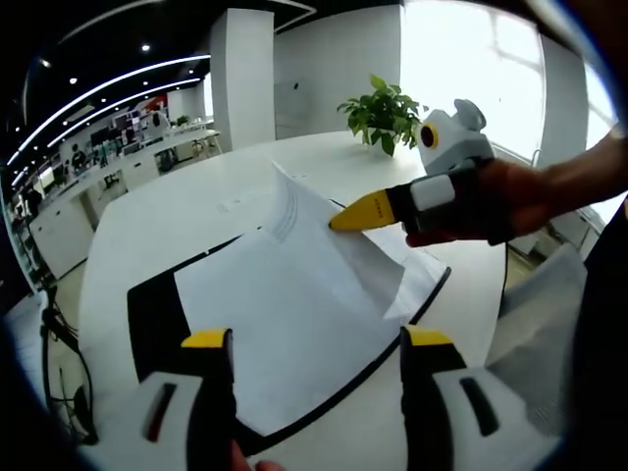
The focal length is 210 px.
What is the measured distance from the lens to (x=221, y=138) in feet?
8.348

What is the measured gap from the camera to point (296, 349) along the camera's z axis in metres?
0.207

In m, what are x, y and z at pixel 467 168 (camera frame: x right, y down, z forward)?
(0.122, -0.055, 0.128)

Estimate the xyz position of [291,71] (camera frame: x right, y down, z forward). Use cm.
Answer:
(-40.3, -271.3, 259.6)

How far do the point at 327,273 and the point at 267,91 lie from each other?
119.27 inches

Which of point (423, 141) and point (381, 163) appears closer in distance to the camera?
point (423, 141)

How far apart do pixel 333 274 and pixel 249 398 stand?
20.3cm

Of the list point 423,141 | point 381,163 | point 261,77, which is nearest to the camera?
point 423,141

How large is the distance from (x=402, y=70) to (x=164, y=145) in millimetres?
2962

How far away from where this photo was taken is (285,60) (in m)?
2.560

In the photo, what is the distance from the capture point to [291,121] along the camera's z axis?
313.5cm

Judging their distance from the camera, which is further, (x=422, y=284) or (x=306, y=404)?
(x=422, y=284)

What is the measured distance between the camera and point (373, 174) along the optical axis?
2.161ft

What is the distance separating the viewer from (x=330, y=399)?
16.2 centimetres

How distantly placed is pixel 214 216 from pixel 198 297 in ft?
0.779

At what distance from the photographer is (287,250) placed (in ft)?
1.110

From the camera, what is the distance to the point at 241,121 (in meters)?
2.359
